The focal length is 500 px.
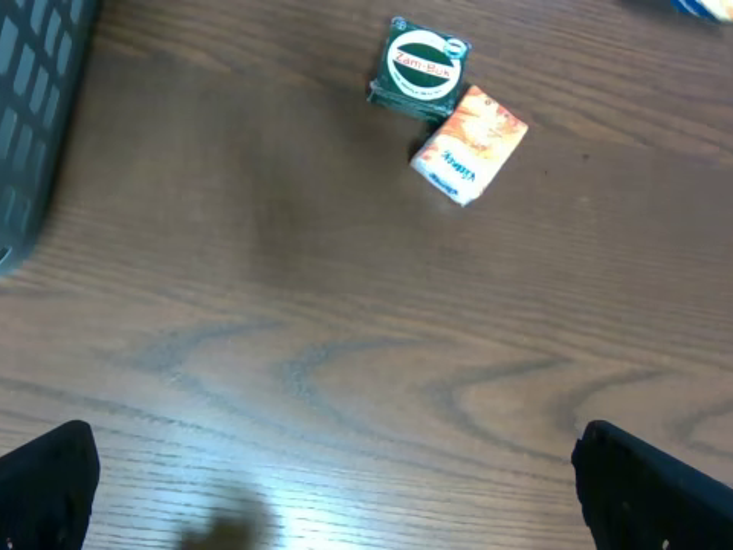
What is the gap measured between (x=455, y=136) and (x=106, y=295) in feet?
0.890

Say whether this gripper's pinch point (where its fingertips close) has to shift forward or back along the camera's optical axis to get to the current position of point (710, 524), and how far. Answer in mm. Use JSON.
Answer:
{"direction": "back", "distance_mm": 31}

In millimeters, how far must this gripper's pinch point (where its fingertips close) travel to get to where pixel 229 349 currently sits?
264

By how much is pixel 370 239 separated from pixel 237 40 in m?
0.184

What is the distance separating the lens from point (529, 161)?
1.321 feet

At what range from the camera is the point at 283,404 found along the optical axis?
34.5cm

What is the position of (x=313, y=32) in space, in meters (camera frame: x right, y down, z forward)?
(-0.042, -0.190, 0.385)

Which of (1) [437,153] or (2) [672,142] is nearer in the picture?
(1) [437,153]

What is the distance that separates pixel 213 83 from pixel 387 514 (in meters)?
0.338

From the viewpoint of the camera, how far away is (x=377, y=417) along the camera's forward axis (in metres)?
0.355

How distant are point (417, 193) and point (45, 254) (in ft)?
0.893

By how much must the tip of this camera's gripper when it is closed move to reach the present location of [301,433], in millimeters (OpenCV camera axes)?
(-38, 77, 250)

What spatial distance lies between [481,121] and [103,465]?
0.356m

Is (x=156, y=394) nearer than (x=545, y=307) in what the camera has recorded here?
Yes

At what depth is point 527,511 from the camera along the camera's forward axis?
0.365 m

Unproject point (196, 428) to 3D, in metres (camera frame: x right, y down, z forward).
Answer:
(-0.117, 0.105, 0.332)

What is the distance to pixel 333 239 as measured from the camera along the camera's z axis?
0.366 meters

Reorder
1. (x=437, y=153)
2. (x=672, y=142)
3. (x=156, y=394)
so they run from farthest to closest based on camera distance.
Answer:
(x=672, y=142)
(x=437, y=153)
(x=156, y=394)

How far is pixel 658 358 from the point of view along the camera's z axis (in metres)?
0.399

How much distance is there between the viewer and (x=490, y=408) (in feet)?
1.215

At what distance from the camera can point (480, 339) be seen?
37.6 cm

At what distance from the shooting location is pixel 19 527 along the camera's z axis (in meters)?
0.075

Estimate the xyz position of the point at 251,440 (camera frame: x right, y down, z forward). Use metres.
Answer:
(-0.080, 0.115, 0.338)

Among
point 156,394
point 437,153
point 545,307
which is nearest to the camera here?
point 156,394

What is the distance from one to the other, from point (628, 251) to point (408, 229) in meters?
0.179

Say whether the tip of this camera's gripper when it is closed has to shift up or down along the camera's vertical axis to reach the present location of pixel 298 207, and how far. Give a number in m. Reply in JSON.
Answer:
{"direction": "up", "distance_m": 0.084}

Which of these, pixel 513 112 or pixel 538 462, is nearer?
pixel 538 462
